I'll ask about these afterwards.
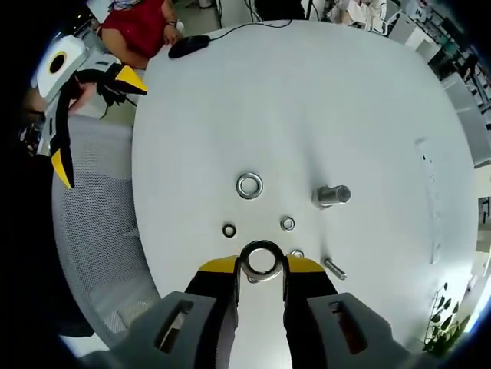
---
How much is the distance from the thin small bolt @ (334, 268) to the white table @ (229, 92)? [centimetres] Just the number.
31.1
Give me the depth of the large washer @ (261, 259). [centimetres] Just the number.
21.0
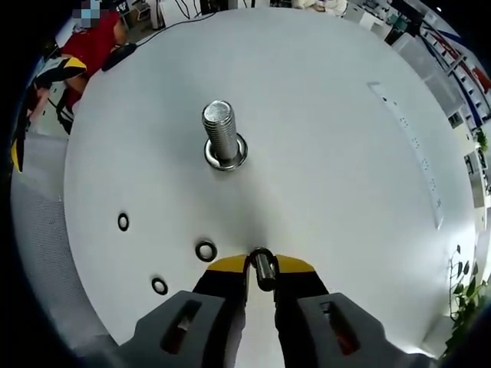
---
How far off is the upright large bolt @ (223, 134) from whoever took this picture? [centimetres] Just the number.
9.6
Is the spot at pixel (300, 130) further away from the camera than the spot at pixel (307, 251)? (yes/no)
yes
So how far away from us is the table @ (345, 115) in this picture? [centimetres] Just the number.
17.1
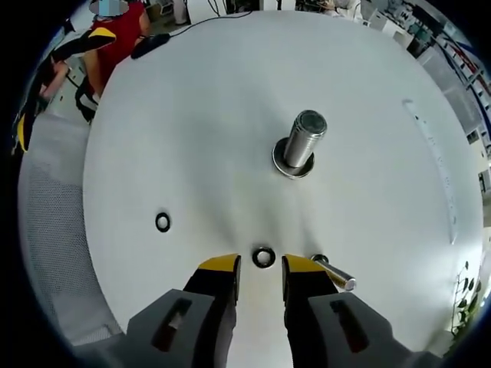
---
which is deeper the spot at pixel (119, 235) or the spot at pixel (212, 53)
spot at pixel (212, 53)
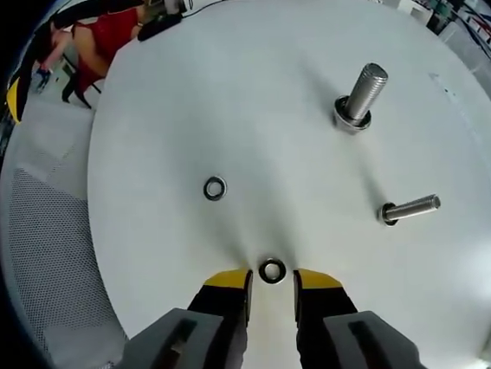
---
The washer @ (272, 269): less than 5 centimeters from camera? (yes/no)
no
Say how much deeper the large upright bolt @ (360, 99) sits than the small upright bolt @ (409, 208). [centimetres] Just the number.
2.0
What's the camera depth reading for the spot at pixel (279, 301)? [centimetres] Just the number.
11.5
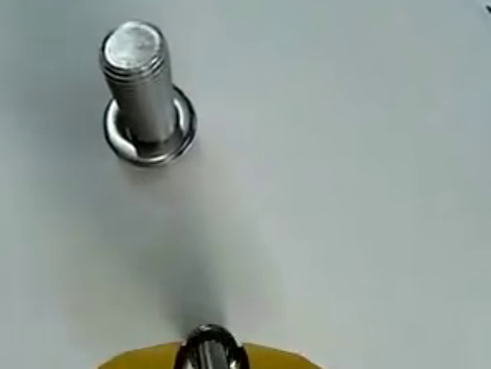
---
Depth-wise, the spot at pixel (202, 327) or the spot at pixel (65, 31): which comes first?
spot at pixel (202, 327)
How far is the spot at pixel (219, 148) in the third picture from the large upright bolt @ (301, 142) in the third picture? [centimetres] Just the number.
8.7
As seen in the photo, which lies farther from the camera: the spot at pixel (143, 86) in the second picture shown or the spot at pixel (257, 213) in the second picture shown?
spot at pixel (143, 86) in the second picture shown
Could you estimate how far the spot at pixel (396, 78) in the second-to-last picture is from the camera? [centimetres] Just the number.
15.9
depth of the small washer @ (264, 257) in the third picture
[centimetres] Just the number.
13.0
